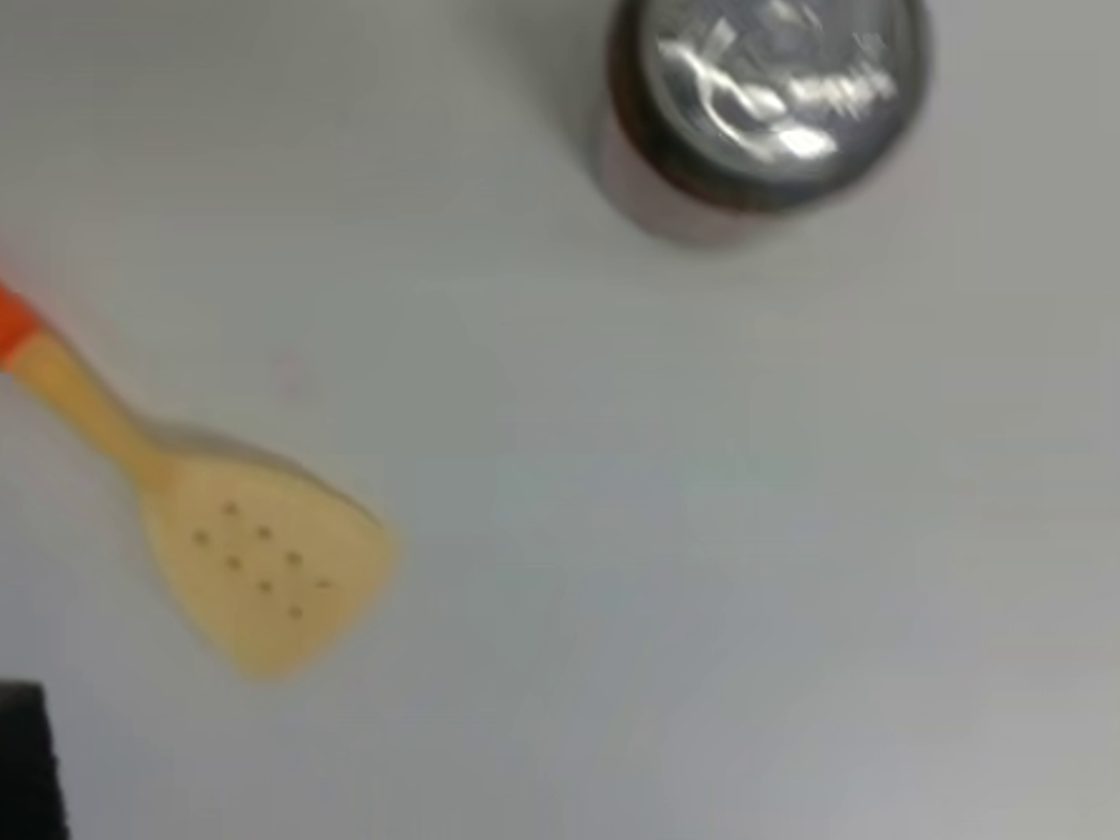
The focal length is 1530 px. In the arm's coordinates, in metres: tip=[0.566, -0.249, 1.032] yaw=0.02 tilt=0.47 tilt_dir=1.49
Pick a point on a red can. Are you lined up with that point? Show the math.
Red can: pixel (765, 61)
Where the gripper would land: (583, 608)
Offset right in the picture ≈ 0.029 m
Offset up in the picture ≈ 0.107 m
Picture right, in the arm's axes = (cos(yaw), sin(yaw)) = (cos(0.02), sin(0.02)) = (1.000, 0.020)
Picture up, in the arm's axes = (-sin(yaw), cos(yaw)) = (-0.020, 1.000)
Move = offset right × picture right + offset up × picture up = 0.029 × (1.000, 0.020) + 0.107 × (-0.020, 1.000) = (0.027, 0.108) m
Target = tip + move = (0.566, -0.249) + (0.027, 0.108) = (0.593, -0.141) m
Length of the move = √(0.027² + 0.108²) = 0.111 m
Lined up (within 0.02 m)? 0.111 ≥ 0.02, so no
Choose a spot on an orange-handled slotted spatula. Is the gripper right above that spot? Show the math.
Orange-handled slotted spatula: pixel (157, 467)
Where the gripper would land: (583, 608)
Offset right in the picture ≈ -0.105 m
Offset up in the picture ≈ 0.036 m
Picture right, in the arm's axes = (cos(yaw), sin(yaw)) = (cos(0.02), sin(0.02)) = (1.000, 0.020)
Picture up, in the arm's axes = (-sin(yaw), cos(yaw)) = (-0.020, 1.000)
Move = offset right × picture right + offset up × picture up = -0.105 × (1.000, 0.020) + 0.036 × (-0.020, 1.000) = (-0.106, 0.034) m
Target = tip + move = (0.566, -0.249) + (-0.106, 0.034) = (0.460, -0.215) m
Length of the move = √((-0.106)² + 0.034²) = 0.111 m
Lined up (within 0.02 m)? 0.111 ≥ 0.02, so no
